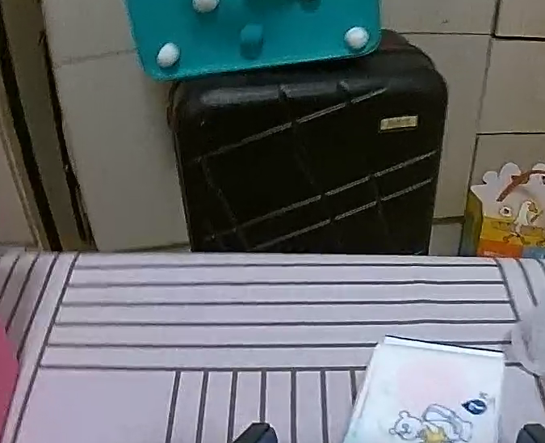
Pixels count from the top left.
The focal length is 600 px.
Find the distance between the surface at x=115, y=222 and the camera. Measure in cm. Around 106.2 cm.
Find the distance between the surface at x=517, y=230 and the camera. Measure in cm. Around 99.2 cm.
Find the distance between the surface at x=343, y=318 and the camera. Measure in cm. Around 22.1 cm.
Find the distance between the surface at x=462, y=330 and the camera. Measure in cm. Around 21.2 cm.
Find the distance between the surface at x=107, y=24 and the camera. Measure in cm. Around 85.3 cm.
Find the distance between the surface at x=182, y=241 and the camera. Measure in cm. Around 110.1 cm.
